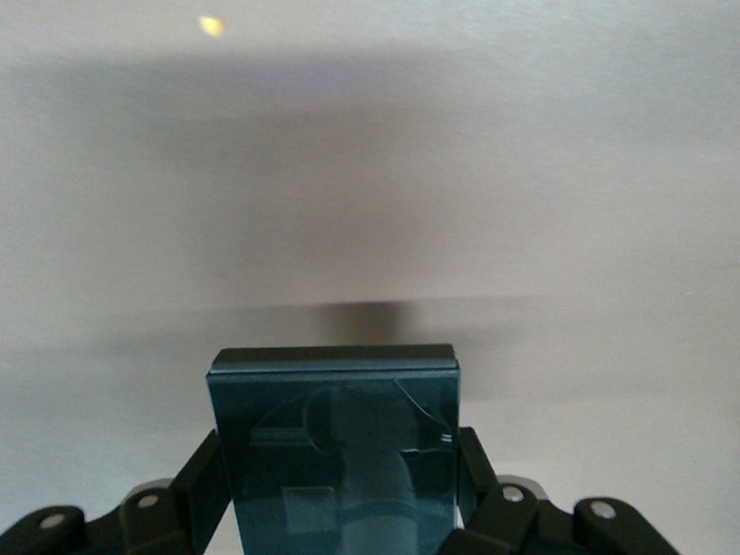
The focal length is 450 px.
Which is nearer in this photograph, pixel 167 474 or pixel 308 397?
pixel 308 397

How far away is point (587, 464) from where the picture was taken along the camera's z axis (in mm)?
198

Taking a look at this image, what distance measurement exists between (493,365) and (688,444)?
0.100 metres

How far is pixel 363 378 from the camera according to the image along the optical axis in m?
0.123

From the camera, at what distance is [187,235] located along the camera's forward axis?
5.97 inches

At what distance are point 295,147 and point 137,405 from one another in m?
0.128

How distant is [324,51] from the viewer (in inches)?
4.98

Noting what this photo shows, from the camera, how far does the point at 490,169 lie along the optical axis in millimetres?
141

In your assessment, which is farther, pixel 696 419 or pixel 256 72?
pixel 696 419

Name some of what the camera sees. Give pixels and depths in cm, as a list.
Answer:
- black phone [337,417]: 12.7 cm

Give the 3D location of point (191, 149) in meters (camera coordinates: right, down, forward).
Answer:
(-0.057, -0.040, 0.139)

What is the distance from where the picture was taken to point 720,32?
12.3 cm

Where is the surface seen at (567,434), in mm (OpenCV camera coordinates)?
(83, 66, 191)

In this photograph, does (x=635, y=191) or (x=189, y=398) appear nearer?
(x=635, y=191)

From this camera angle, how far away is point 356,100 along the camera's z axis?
13.2 cm

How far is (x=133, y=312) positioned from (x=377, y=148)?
108 mm

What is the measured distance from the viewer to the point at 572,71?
0.128 meters

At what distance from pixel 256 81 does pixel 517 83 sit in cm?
7.6
